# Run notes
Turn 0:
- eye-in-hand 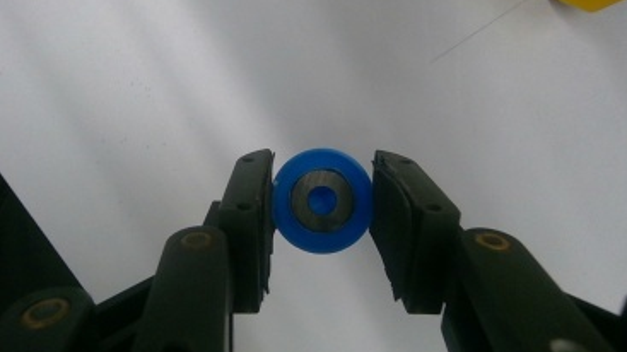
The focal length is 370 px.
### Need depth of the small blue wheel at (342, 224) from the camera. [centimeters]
8.9 centimetres.

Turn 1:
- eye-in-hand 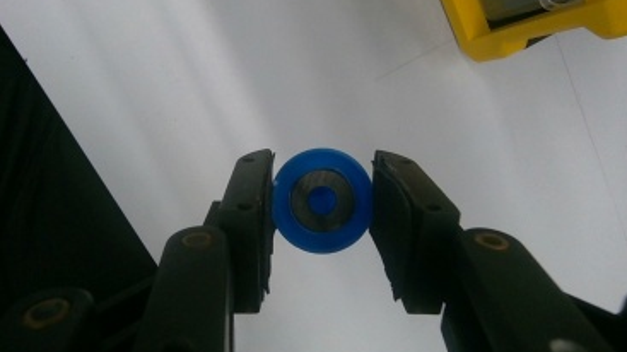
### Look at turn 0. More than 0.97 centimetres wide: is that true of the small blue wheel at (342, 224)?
Yes.

